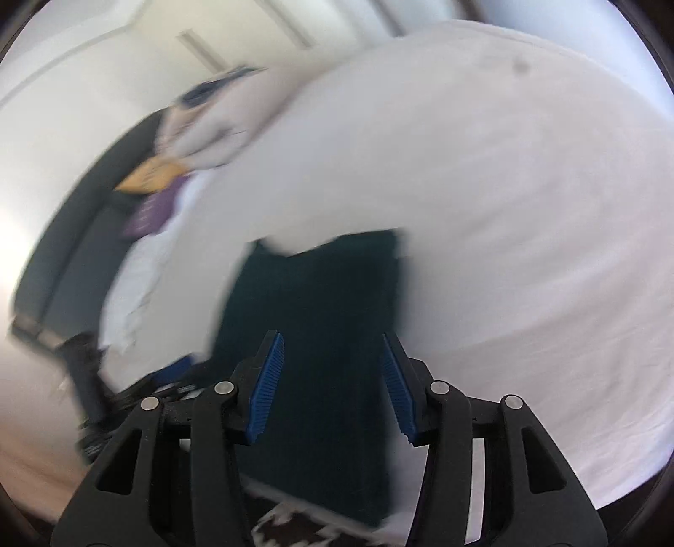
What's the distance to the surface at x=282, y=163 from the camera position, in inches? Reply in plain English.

I'd say 18.6 in.

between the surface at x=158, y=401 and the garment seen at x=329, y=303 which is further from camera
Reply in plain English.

The garment seen at x=329, y=303 lies farther out.

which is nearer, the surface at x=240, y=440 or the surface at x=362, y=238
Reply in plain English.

I'd say the surface at x=240, y=440.

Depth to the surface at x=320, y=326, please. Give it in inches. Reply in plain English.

About 7.6 in from the camera.

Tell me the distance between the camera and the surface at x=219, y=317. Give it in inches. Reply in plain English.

It's about 12.2 in away.

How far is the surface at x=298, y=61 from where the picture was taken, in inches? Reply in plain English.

That's 68.2 in.

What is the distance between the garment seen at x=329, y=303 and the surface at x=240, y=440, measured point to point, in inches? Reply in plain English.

About 5.7 in apart.

